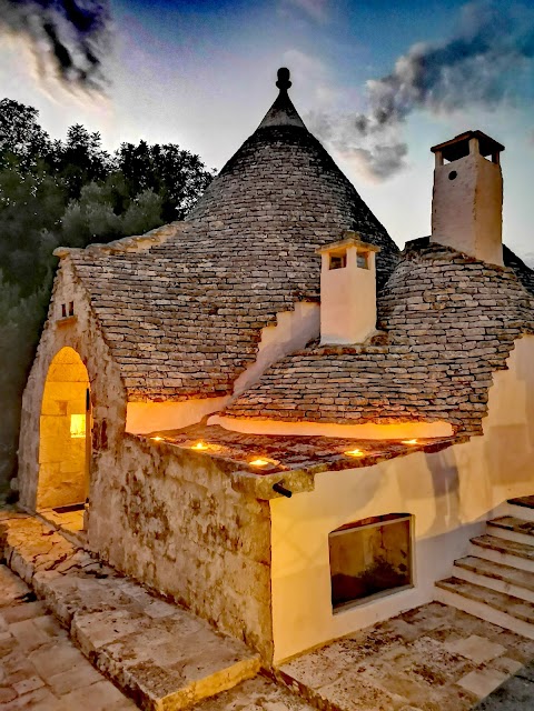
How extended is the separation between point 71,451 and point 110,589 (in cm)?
516

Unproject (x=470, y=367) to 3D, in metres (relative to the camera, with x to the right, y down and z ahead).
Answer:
(3.31, 0.19, 7.83)

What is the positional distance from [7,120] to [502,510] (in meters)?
25.4

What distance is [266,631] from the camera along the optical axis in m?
4.94

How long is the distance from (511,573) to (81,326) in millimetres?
8101

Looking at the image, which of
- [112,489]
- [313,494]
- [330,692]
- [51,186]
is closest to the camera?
[330,692]

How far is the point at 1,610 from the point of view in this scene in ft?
22.8

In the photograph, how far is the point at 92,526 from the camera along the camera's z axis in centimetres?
856

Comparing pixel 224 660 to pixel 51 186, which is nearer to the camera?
pixel 224 660

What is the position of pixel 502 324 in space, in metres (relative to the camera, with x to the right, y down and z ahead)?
(4.05, -0.53, 8.26)

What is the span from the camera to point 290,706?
4535 mm

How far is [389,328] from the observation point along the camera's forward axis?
9.17m

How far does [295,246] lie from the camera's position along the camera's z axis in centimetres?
1159

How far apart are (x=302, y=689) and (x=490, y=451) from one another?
4.36 m

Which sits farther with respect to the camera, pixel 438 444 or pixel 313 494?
pixel 438 444

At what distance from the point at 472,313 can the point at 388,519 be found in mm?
4325

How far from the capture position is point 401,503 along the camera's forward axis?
614cm

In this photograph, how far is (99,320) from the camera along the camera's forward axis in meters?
8.53

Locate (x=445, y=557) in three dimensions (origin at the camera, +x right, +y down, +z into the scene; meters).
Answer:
(2.43, 2.75, 6.54)

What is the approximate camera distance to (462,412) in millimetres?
7238

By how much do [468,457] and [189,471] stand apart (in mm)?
3972

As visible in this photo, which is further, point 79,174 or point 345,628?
point 79,174

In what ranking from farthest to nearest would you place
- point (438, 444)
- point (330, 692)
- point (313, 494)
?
point (438, 444)
point (313, 494)
point (330, 692)
